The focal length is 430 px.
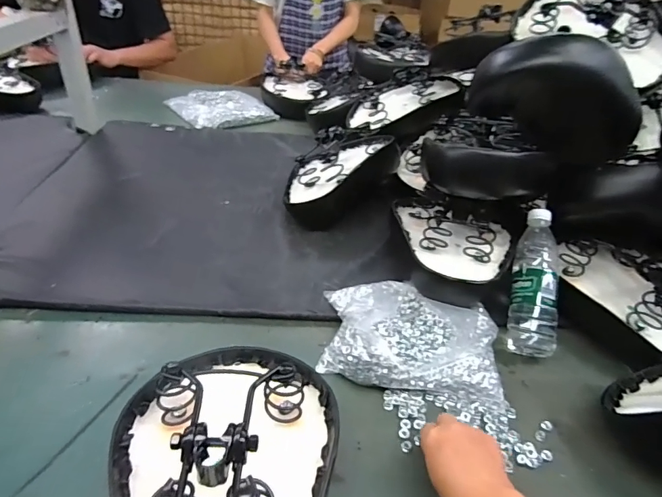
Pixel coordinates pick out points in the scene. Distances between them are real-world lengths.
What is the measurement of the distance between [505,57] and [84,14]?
54.68 inches

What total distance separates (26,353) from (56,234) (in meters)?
0.239

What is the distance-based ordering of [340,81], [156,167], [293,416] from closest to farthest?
1. [293,416]
2. [156,167]
3. [340,81]

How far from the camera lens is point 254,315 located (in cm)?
65.5

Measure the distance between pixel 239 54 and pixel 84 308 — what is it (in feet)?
6.185

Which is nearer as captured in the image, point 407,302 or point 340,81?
point 407,302

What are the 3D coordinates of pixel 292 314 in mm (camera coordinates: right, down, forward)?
(-59, 100, 658)

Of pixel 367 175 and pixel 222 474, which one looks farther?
pixel 367 175

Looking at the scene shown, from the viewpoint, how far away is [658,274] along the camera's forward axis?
0.600 meters

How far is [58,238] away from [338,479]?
0.596m

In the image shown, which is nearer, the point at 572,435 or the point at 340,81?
the point at 572,435

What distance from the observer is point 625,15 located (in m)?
0.698

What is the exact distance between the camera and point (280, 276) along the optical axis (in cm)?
70.8

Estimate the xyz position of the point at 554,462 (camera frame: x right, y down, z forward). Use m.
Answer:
(0.264, 0.253, 0.513)

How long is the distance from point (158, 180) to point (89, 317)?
37.9cm

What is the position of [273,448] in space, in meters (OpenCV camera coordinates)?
(-0.061, 0.210, 0.455)

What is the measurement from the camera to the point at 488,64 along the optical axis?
2.200 ft

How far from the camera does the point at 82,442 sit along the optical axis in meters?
0.493

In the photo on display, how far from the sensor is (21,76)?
1146mm

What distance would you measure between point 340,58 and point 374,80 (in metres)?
0.480

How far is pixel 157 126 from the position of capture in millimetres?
1125

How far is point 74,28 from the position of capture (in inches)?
36.87

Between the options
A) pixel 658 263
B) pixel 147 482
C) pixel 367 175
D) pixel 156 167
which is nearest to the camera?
pixel 147 482
